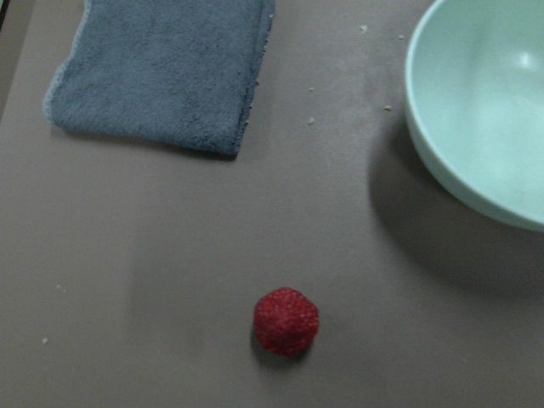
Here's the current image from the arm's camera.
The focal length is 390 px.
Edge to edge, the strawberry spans 0.031 m.
